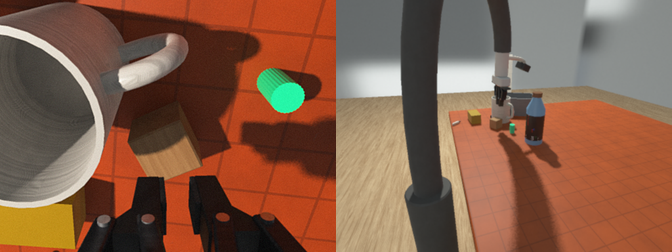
**Question:** What's the depth of the cube near [165, 142] in this frame?
**Answer:** 7.7 inches

**Question:** Let me know the depth of the cap near [280, 90].
**Answer:** 7.4 inches

**Question:** Point [292, 61] from point [45, 24], distance?
**Answer:** 6.0 inches

**Question:** Can you estimate how far point [303, 27] is from the block near [28, 222]?
**Answer:** 8.6 inches

**Question:** Tell me how far it is between the mug near [28, 100] and the cube near [165, 142].
**Answer:** 3.7 inches

**Question:** Please report the distance between the lens and point [292, 61].
**Answer:** 8.4 inches

**Question:** Could you tell me how far apart the cap near [280, 90] and point [315, 84] really are?
**Answer:** 1.8 inches

**Question:** Could you estimate how far the block near [28, 222] is from the camera?
**Answer:** 8.7 inches

